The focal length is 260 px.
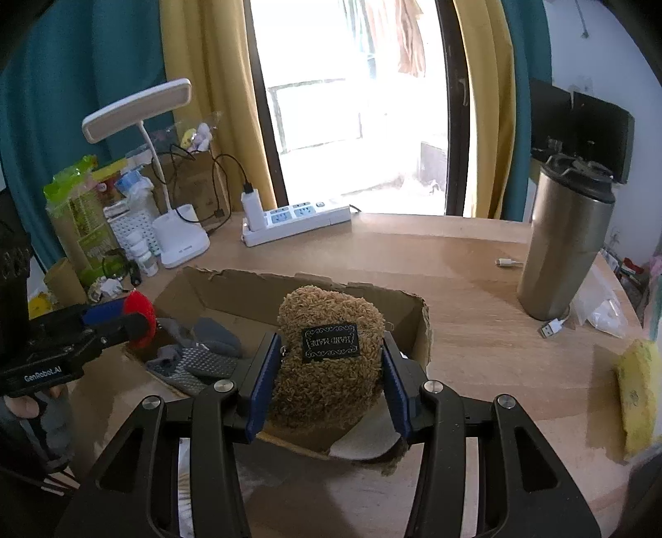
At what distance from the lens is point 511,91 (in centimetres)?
52.6

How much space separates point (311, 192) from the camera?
77.93 inches

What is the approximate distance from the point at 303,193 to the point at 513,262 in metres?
1.861

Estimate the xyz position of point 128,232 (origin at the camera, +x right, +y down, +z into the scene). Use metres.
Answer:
(-0.397, -0.077, 0.394)

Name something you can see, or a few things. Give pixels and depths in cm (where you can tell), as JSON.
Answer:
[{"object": "cluttered wooden desk", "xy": [455, 269], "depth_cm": 30.1}, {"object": "desk lamp", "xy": [182, 236], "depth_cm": 42.9}, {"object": "bright window", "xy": [352, 103]}]

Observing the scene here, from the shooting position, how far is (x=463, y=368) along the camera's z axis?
0.196 meters

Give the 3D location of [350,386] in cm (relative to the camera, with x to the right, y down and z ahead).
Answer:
(0.9, 4.5, 9.1)

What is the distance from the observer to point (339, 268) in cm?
34.0

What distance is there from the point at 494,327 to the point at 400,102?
1.517 meters

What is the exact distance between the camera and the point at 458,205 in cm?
114.1

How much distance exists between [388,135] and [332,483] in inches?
68.26

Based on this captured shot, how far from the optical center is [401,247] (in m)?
0.356

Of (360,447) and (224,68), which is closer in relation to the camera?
(360,447)

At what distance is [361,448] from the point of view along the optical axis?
10.8 cm

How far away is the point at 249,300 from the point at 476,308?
0.811ft

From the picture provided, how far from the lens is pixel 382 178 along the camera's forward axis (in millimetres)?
1726

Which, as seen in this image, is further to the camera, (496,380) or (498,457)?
(496,380)

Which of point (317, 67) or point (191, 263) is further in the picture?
point (317, 67)
